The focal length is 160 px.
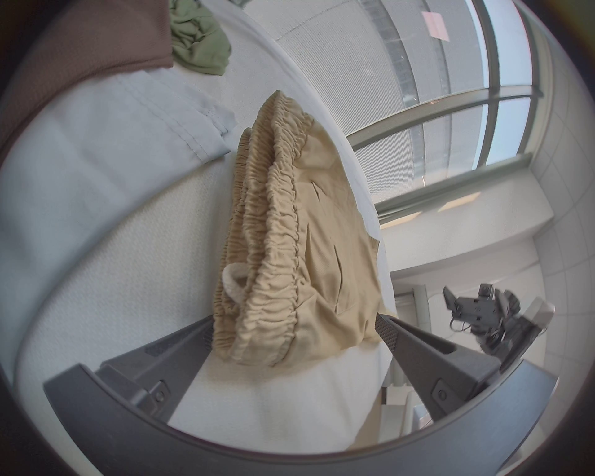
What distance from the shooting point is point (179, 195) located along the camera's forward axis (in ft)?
0.254

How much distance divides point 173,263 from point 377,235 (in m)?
0.852

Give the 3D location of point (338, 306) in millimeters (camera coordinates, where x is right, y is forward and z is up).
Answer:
(32, 116, -52)

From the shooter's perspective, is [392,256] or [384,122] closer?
[384,122]

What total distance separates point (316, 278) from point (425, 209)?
7.454 feet

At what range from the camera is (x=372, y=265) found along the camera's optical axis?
0.918ft

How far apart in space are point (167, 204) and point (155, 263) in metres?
0.032

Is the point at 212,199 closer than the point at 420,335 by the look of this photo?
No

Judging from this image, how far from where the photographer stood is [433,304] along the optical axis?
1.745 m

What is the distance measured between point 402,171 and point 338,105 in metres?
1.022

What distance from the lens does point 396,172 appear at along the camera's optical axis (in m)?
1.522

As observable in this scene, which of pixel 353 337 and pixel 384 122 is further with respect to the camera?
pixel 384 122

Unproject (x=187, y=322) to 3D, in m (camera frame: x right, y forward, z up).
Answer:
(-0.053, 0.063, -0.041)

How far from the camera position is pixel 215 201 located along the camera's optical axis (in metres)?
0.096

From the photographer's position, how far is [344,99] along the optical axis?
0.953 metres

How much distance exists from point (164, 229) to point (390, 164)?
1.867 metres

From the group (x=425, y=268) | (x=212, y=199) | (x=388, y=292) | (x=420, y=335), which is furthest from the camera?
(x=425, y=268)

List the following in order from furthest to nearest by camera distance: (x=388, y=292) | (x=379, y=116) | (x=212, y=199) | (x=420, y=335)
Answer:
(x=379, y=116) > (x=388, y=292) > (x=212, y=199) > (x=420, y=335)

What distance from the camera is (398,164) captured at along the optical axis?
1.423m

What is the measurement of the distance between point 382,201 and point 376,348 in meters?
1.912

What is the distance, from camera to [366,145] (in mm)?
1208

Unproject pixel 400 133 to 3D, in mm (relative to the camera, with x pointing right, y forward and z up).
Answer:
(898, 1086, 910)

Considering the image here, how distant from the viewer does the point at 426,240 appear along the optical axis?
5.288 feet
